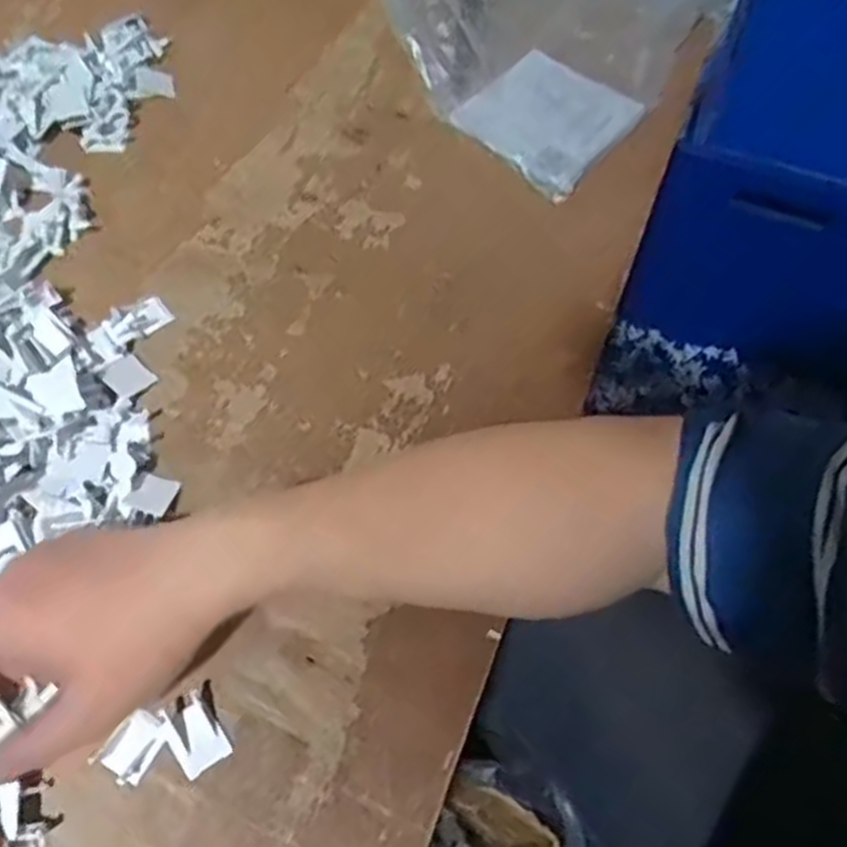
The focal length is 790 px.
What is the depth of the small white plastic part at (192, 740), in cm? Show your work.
Edge pixels: (178, 697), (214, 765)
Real span ≈ 3.7 cm
Span in pixels = √((214 − 178)² + (765 − 697)²) = 77 px
Distance = focal length × real span / span in pixels = 790 × 3.7 / 77 = 38.0 cm
